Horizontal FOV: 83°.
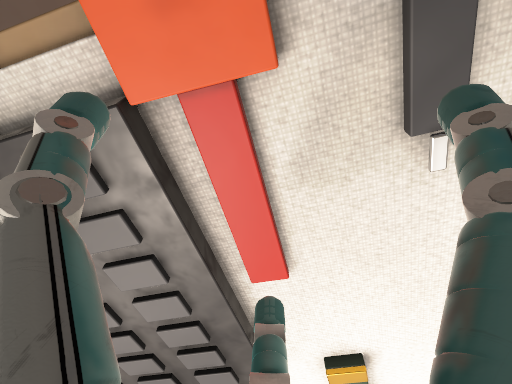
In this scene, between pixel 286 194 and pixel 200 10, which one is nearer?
pixel 200 10

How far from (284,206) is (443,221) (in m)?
0.143

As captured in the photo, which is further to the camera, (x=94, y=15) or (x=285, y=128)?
(x=285, y=128)

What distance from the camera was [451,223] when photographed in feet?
0.854

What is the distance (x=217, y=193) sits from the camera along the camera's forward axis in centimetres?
23.6

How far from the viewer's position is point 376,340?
37.1cm

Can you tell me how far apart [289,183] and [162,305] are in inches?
7.05

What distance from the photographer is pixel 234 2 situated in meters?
0.156

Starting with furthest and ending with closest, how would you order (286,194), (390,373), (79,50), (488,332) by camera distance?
(390,373), (286,194), (79,50), (488,332)

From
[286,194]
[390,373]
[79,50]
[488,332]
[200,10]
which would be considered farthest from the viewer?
[390,373]

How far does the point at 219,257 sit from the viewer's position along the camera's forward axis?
0.969 feet

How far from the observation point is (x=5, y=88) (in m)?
0.206

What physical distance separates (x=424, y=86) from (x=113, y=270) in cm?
28.6

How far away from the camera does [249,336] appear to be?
0.343 meters

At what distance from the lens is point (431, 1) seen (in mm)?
158

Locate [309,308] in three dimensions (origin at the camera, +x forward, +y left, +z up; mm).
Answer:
(338, -63, -136)

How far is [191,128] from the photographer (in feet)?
0.675

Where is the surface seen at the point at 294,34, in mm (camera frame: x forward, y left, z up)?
(181, -24, 98)

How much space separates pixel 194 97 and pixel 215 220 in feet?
0.383

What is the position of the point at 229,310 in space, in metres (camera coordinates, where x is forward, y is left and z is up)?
(0.306, 0.028, -0.125)

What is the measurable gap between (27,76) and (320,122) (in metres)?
0.208

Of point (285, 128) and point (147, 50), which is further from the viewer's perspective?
point (285, 128)

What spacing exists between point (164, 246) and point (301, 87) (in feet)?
0.570
